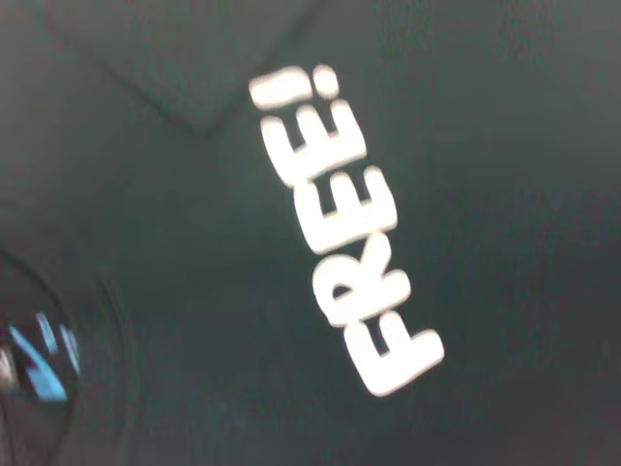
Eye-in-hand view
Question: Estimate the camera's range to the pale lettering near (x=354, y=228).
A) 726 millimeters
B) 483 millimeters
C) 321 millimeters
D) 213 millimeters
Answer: C)

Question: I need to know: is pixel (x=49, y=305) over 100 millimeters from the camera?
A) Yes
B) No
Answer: A)

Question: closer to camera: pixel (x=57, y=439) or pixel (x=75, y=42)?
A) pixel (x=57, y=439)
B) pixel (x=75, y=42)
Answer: A)

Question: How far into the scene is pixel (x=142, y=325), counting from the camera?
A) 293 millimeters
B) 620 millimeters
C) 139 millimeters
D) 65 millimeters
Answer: A)

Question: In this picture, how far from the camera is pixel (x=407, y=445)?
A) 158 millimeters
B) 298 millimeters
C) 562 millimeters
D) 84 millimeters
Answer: B)

